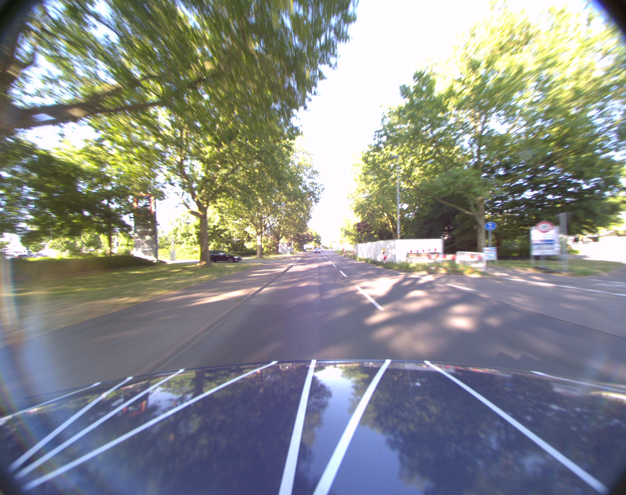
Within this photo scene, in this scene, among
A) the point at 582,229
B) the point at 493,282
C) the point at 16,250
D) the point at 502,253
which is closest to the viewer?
the point at 493,282

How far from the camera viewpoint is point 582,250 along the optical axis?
27590mm

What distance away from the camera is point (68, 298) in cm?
789

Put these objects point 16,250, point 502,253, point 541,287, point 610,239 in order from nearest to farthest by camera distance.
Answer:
1. point 541,287
2. point 16,250
3. point 502,253
4. point 610,239

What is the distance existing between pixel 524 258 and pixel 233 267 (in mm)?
25599

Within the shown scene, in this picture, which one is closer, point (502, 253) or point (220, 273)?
point (220, 273)

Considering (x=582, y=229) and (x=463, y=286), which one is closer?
(x=463, y=286)

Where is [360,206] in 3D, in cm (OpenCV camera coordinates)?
(719, -664, 3381)

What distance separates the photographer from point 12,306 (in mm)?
6165

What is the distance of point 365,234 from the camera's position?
206ft

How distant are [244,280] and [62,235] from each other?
48.9ft

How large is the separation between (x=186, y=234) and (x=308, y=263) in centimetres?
2088

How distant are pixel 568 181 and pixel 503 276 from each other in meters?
13.9

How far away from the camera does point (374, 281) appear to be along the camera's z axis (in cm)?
998

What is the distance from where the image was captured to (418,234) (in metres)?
27.4

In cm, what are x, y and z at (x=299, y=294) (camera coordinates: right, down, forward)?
(-53, 162, 812)

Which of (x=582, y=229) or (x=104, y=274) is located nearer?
(x=104, y=274)

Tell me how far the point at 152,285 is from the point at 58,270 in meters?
8.73

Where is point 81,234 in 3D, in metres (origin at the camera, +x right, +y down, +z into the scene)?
(-15.63, -1.02, 14.77)

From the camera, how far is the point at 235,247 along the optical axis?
2059 inches

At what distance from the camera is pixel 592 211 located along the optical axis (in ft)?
47.8

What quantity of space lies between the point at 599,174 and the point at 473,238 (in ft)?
27.6

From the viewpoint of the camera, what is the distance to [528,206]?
1826 centimetres
